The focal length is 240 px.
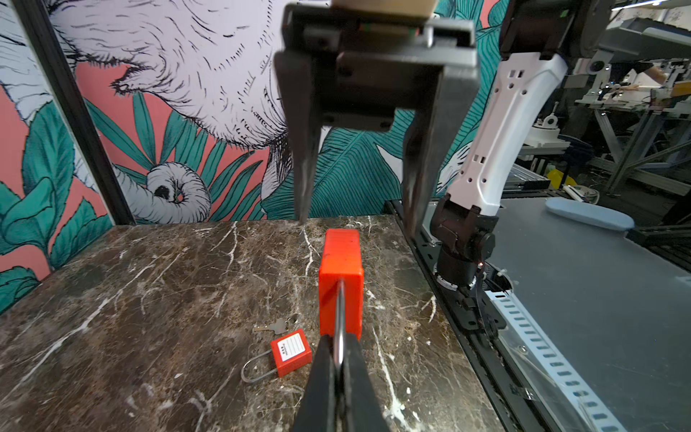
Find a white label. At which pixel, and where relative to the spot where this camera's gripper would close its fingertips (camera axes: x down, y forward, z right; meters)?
[292,353], offset (0.124, 0.219, -0.059)

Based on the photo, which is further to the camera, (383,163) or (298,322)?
(383,163)

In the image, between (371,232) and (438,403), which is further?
(371,232)

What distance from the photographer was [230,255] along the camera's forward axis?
1.669 ft

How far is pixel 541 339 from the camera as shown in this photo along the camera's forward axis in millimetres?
349

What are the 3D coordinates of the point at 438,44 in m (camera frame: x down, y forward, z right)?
(-0.076, 0.121, 0.050)

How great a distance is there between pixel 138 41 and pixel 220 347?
588 millimetres

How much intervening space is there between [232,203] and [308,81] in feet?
2.063

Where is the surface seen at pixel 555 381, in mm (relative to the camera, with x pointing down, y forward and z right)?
(201, 300, 269)

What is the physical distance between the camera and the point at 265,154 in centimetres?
62.4

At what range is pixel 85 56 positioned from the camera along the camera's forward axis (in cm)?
50.6

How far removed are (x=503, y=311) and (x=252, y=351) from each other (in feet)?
1.270

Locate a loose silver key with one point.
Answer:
[274, 328]

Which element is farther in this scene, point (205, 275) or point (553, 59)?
point (205, 275)

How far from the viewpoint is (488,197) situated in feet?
1.117

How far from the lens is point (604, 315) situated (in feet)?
1.249

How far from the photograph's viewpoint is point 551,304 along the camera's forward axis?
401 mm

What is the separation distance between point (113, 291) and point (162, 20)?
1.630 feet

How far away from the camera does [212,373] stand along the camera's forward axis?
31.2 cm
